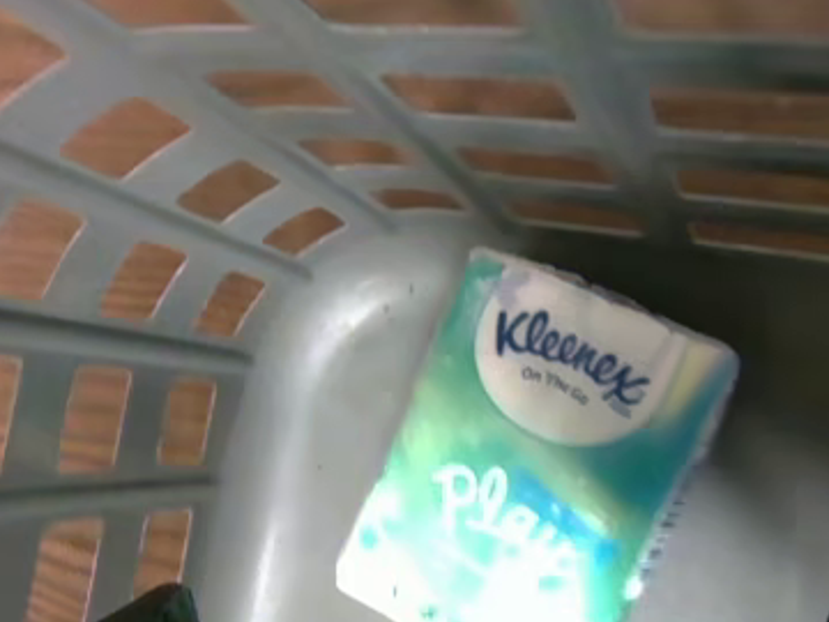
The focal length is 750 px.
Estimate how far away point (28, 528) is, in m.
0.139
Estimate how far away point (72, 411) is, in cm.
14.4
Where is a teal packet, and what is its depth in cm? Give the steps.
Location: (572, 390)
Edge pixels: (400, 433), (653, 543)
Apparent span = sqrt((653 - 400)**2 + (543 - 433)**2) = 276 px
Physical span ~ 5.2 cm
Distance from the camera = focal length * physical span / apparent span = 750 * 5.2 / 276 = 14.1 cm
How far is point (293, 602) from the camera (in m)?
0.182
